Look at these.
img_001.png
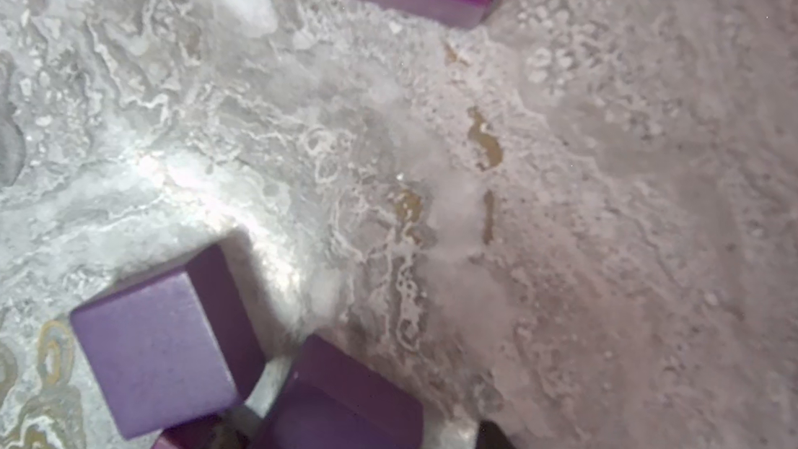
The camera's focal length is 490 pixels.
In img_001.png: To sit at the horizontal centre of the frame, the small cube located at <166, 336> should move right.
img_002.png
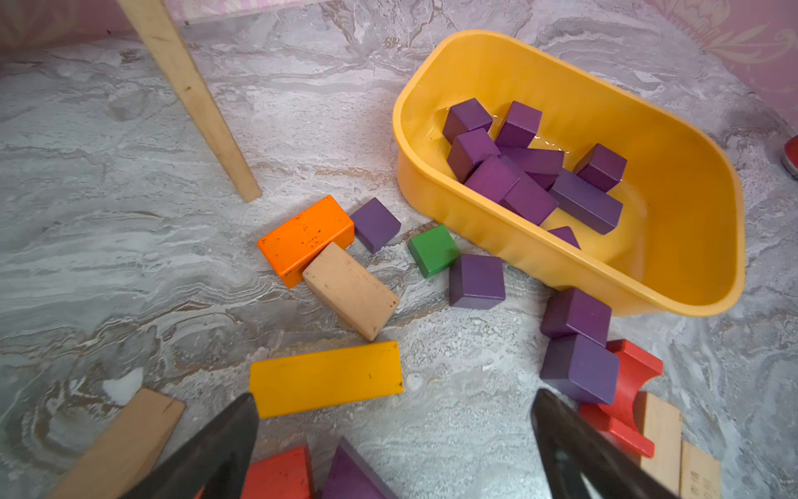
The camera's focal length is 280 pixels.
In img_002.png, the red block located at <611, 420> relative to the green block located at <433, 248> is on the right.
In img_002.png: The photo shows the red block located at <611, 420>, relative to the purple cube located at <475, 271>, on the right.
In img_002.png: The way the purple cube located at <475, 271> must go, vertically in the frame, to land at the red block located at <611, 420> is down.
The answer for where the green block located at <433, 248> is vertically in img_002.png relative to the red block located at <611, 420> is up.
